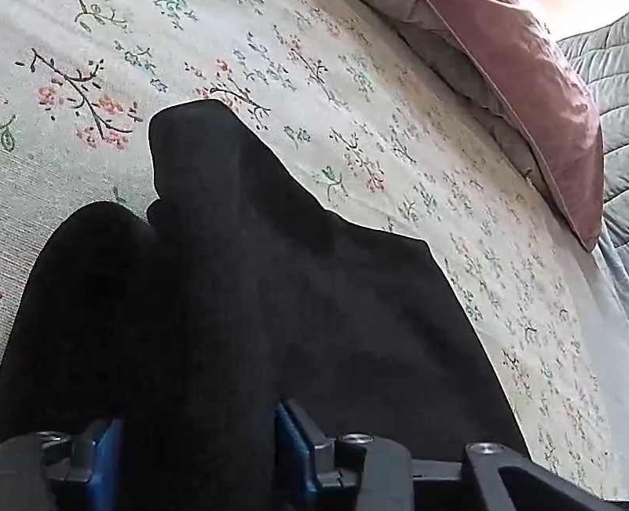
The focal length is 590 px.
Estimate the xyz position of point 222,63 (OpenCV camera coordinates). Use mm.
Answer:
(-50, -109, 318)

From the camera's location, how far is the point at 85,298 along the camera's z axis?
15.3 centimetres

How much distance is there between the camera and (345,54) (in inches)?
19.87

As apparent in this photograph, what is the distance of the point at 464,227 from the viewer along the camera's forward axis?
530 millimetres

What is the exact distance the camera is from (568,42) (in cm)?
175.1

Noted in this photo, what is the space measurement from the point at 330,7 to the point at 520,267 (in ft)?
1.15

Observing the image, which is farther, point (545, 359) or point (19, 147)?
point (545, 359)

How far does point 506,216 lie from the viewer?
0.71 m

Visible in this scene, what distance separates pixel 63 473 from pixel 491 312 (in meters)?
0.42

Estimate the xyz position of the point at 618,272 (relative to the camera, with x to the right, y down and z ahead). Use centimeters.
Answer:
(73.9, 3.4, 127.6)

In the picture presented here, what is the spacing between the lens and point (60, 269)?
0.509 ft

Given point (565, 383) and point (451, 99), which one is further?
point (451, 99)

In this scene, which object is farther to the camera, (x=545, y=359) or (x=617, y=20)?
(x=617, y=20)

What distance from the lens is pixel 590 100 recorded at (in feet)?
3.75

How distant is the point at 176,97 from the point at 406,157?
0.897ft

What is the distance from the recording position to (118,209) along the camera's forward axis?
0.621 ft

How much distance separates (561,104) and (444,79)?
24.3 cm

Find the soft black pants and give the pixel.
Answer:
[224, 306]
